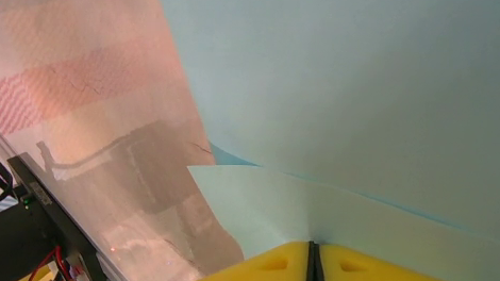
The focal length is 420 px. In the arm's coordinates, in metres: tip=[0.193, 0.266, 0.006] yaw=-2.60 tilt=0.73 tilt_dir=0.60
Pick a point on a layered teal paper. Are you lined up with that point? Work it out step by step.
Layered teal paper: at (268, 209)
Where the gripper would land if it went straight down: (324, 257)
Error right in the picture ≈ -0.017 m
Error up in the picture ≈ 0.005 m
Picture right, in the arm's axes = (cos(yaw), sin(yaw)) = (cos(-2.60), sin(-2.60)) = (-0.857, -0.516)
Picture up, in the arm's axes = (-sin(yaw), cos(yaw)) = (0.516, -0.857)
Move = error right · picture right + error up · picture up = -0.017 · (-0.857, -0.516) + 0.005 · (0.516, -0.857) = (0.017, 0.004) m
Goal = tip + move = (0.193, 0.266) + (0.017, 0.004) = (0.210, 0.270) m
Length of the move = √(0.017² + 0.004²) = 0.017 m
Lined up (within 0.02 m)? 0.017 < 0.02, so yes
